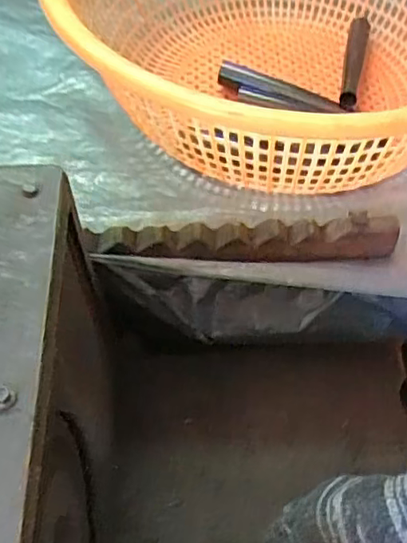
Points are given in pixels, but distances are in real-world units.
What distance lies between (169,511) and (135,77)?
1.063ft

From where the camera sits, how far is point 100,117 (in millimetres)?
593

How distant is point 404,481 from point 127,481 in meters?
0.233

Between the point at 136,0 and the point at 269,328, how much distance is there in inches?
14.56

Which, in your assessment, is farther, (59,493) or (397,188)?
(397,188)

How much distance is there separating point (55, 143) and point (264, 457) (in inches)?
13.14

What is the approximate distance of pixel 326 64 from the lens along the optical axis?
65.8 centimetres

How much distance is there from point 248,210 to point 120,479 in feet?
0.816

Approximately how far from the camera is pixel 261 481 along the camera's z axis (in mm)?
496

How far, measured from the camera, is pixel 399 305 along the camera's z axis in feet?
1.544

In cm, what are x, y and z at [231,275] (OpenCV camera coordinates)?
(2.3, 0.4, 46.8)

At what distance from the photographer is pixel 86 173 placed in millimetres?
555

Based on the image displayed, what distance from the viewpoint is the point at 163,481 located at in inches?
19.19

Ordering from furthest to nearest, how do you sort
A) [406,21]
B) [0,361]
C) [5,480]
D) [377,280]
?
[406,21] > [377,280] > [0,361] > [5,480]

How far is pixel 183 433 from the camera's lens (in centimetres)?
51.2

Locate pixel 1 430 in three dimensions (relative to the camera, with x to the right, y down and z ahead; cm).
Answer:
(-9.2, 7.4, 28.3)

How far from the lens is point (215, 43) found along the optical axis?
0.669m

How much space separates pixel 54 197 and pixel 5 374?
0.414ft

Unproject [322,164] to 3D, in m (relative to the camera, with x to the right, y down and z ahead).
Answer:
(0.090, -0.079, 0.463)

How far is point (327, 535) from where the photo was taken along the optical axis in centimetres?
33.7

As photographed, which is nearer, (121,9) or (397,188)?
(397,188)

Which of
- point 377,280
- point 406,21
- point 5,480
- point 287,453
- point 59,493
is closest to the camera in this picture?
point 5,480

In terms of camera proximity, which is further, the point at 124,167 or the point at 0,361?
the point at 124,167
